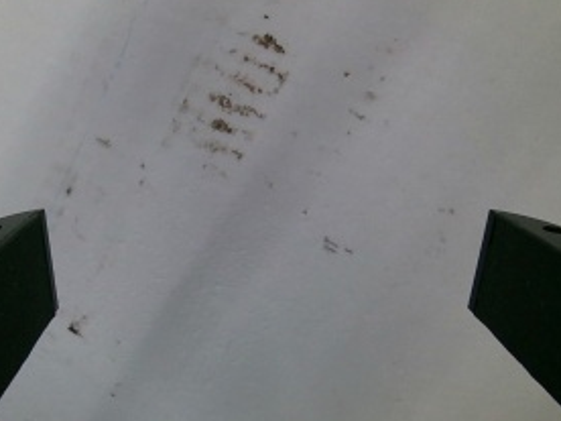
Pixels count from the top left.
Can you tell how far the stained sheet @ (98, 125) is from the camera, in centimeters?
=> about 21.4 cm
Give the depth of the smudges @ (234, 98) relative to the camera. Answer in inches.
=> about 8.5 in
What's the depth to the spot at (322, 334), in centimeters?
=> about 23.4 cm
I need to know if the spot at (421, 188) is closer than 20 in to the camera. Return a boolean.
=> true
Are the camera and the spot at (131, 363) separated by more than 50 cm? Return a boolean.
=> false
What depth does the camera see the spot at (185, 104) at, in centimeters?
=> about 21.5 cm
